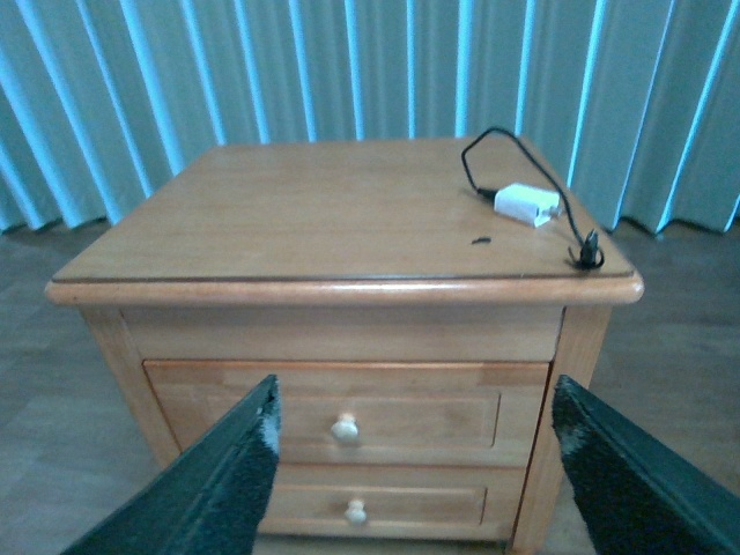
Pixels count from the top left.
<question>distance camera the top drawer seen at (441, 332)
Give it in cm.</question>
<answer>Around 38.5cm</answer>
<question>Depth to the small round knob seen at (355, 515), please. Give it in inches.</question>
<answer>Around 20.6in</answer>
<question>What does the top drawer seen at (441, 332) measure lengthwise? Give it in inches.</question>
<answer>Around 14.6in</answer>
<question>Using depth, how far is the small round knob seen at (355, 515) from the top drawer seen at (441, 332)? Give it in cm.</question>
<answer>Around 27.3cm</answer>
